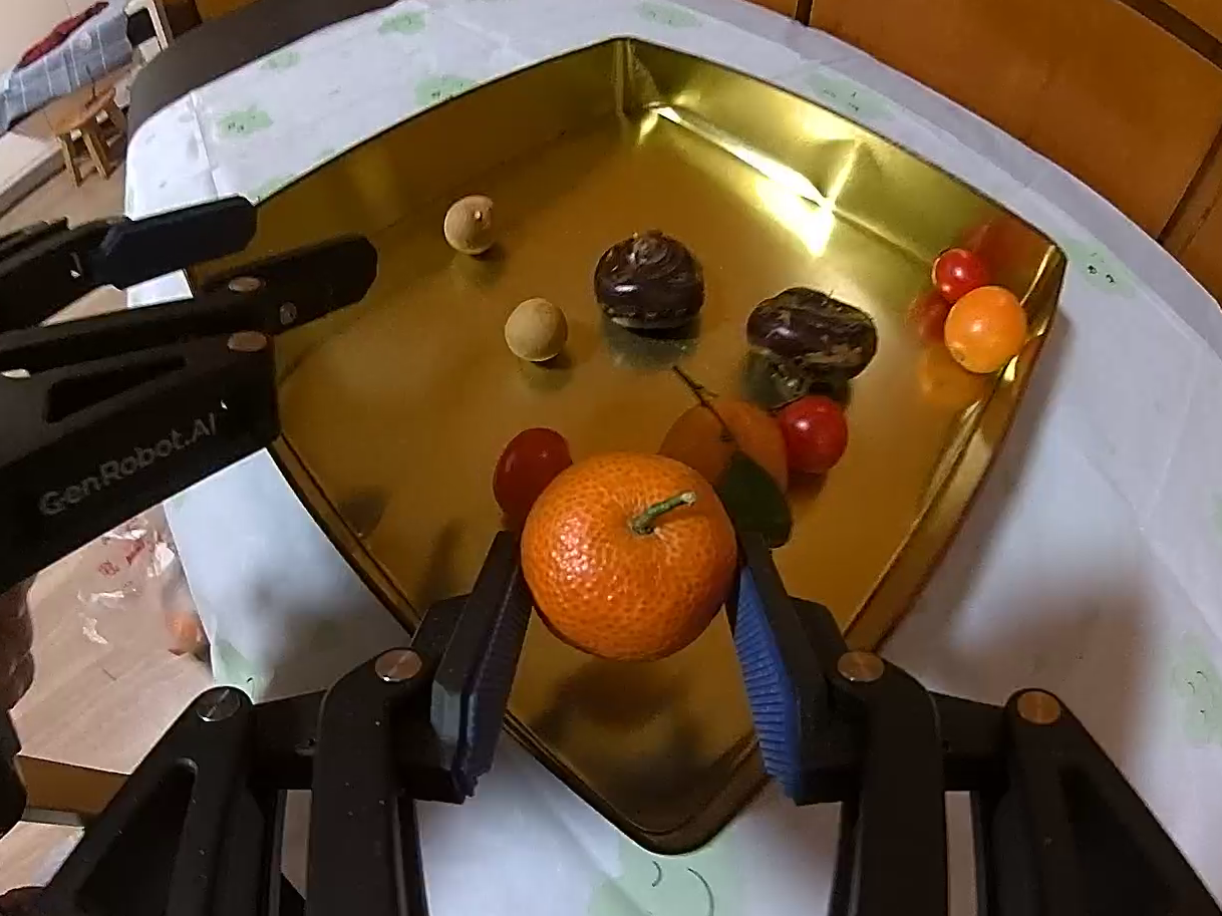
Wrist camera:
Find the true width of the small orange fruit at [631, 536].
It's about 0.038 m across.
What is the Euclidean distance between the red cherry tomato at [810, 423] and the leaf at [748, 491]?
They're about 0.039 m apart.
